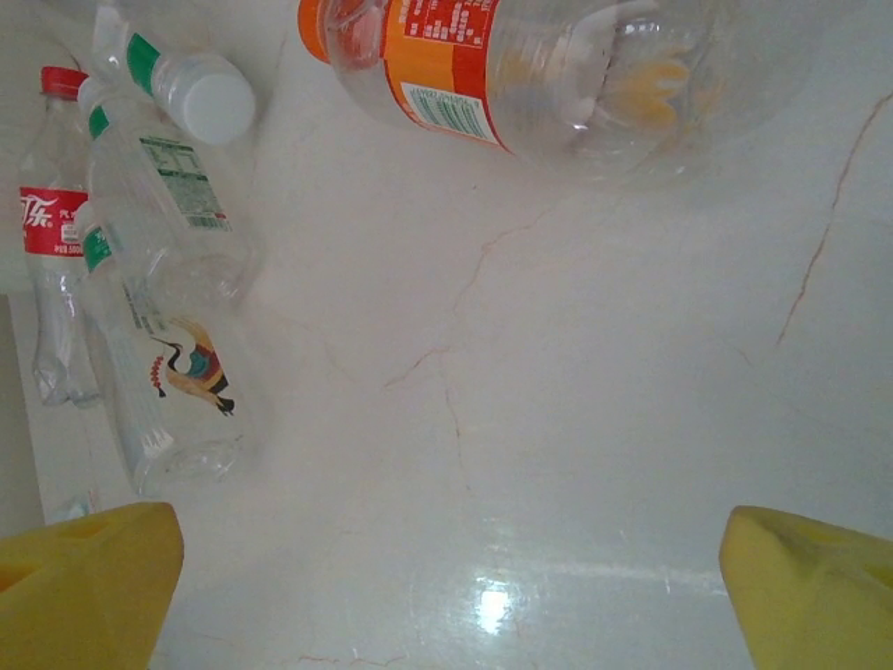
Would at least one of these be false in the camera view: 'the white-capped bottle at <175, 240> is right of the gripper', 'the gripper is left of the white-capped bottle at <175, 240>'? yes
Suppose the gripper grabbed at its current spot and missed the white-capped bottle at <175, 240>; from the camera's view, was the white-capped bottle at <175, 240> to the left or right of the miss? left
